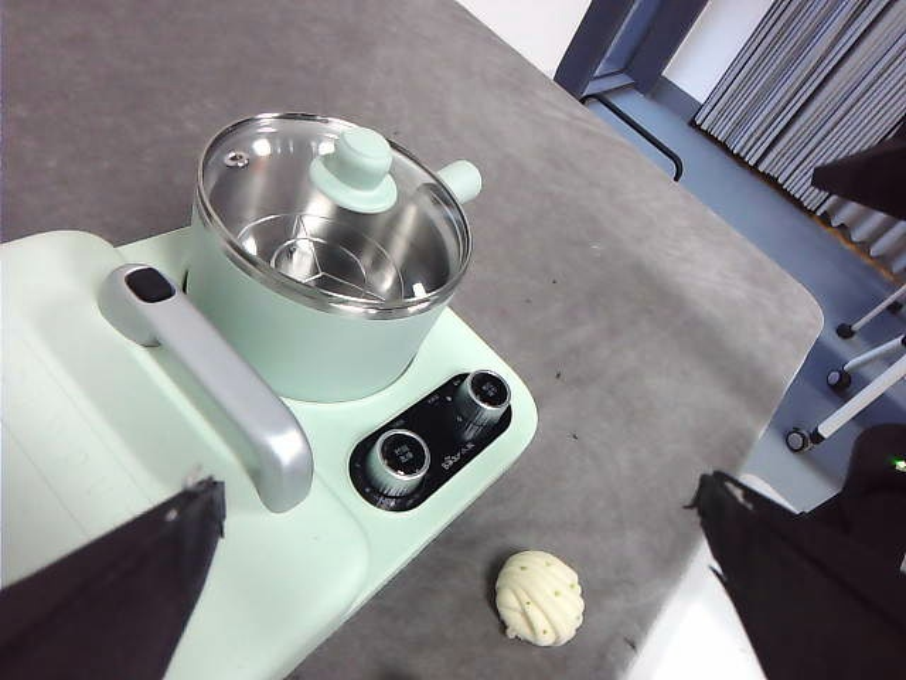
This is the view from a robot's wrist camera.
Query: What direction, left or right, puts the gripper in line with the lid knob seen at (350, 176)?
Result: left
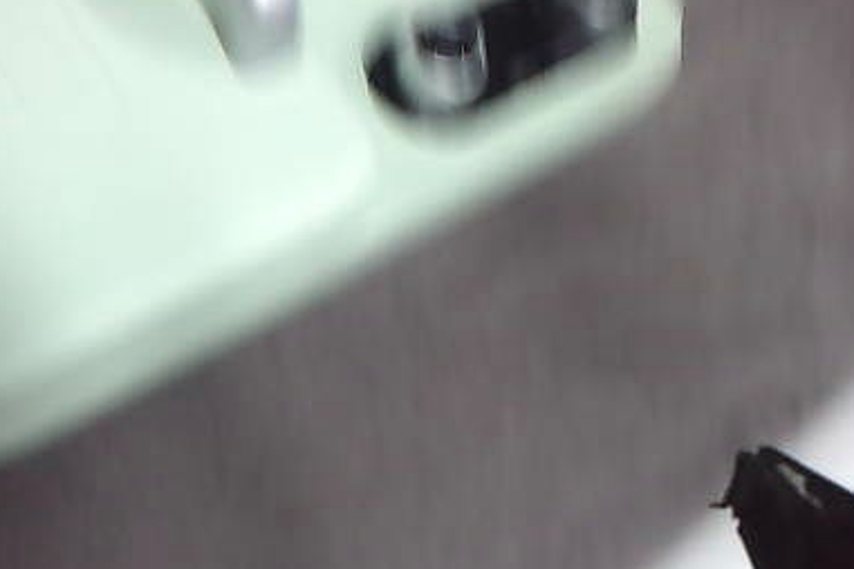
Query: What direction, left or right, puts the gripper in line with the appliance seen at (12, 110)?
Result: left
